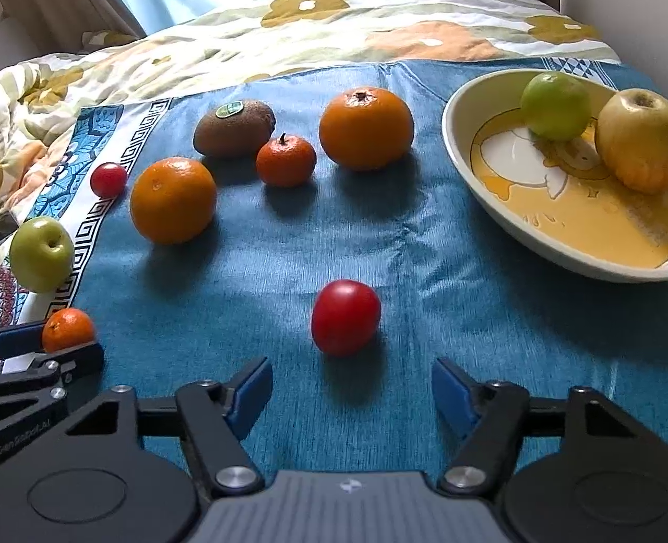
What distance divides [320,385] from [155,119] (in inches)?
13.06

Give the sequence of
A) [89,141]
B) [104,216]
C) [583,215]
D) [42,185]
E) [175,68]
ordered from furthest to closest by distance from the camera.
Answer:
[175,68] → [42,185] → [89,141] → [104,216] → [583,215]

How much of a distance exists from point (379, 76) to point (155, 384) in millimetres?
312

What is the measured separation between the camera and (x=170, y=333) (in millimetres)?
207

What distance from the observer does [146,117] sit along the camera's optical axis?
364 mm

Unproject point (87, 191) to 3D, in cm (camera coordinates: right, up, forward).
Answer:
(-23.3, 7.5, 30.8)

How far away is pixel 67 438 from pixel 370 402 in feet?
0.431

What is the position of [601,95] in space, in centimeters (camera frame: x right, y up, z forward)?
(21.7, 14.6, 23.9)

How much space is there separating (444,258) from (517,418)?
0.136 m

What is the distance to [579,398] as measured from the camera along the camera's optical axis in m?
0.077

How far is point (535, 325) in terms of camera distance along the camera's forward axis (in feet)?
0.568

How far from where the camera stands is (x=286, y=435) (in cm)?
16.6

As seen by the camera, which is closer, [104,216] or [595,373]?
[595,373]

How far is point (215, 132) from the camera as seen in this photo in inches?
10.55

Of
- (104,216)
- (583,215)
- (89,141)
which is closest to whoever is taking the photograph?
(583,215)

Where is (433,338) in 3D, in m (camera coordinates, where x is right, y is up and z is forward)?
(0.048, -0.032, 0.180)

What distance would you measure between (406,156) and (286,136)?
8.3 centimetres

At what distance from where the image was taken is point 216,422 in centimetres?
7.7

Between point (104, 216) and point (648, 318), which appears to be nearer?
point (648, 318)

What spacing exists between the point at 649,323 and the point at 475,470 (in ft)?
0.589

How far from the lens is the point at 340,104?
0.234 metres

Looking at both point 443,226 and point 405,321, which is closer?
point 405,321

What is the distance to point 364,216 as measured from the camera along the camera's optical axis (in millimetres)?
232
